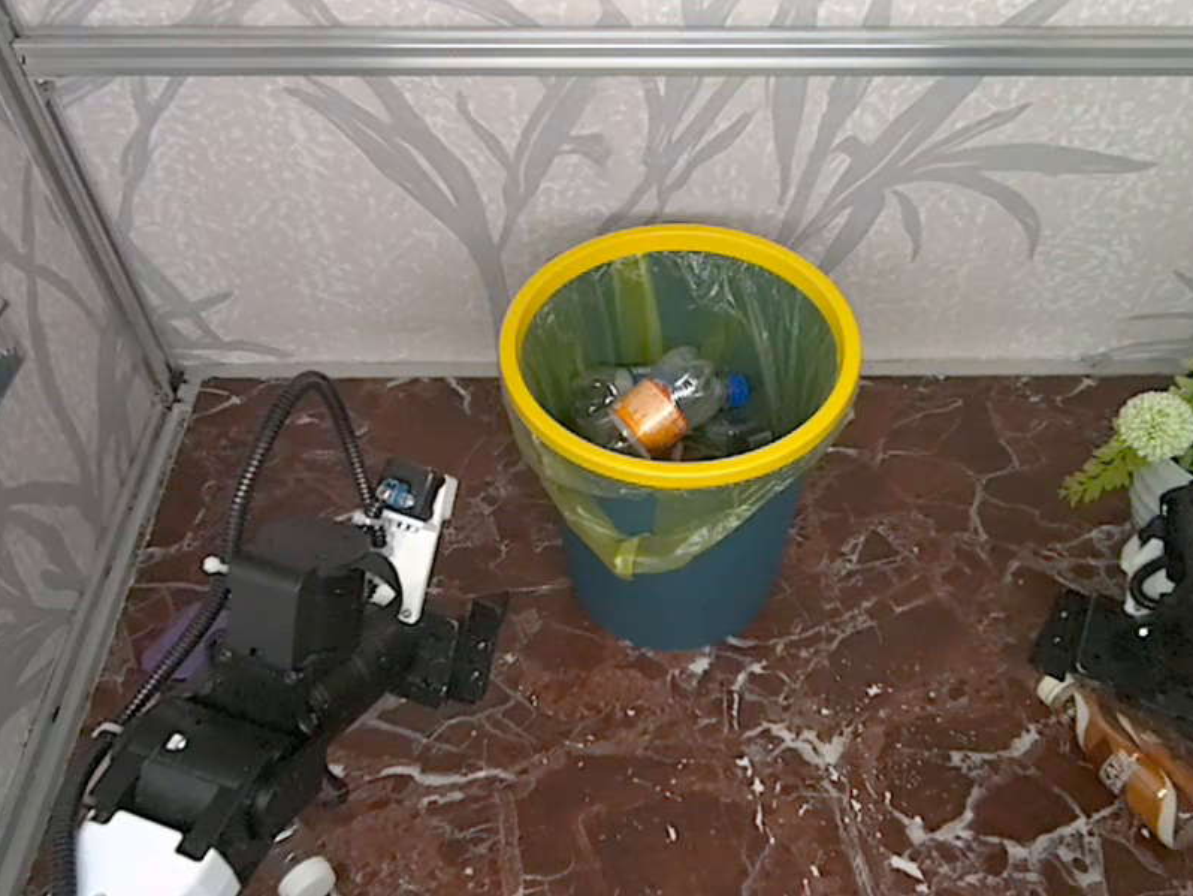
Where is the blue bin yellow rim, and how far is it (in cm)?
(669, 554), 82.5 cm
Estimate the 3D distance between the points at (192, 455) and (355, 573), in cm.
69.9
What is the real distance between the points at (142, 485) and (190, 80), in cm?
44.1
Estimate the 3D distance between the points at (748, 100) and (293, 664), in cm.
72.0
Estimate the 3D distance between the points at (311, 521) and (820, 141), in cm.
69.2
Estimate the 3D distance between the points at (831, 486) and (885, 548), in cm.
8.9
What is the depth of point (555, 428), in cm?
78.6
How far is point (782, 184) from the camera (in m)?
1.112
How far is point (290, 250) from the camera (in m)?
1.163
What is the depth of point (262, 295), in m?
1.207
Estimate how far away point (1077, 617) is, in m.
0.835
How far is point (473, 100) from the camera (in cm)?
103.3
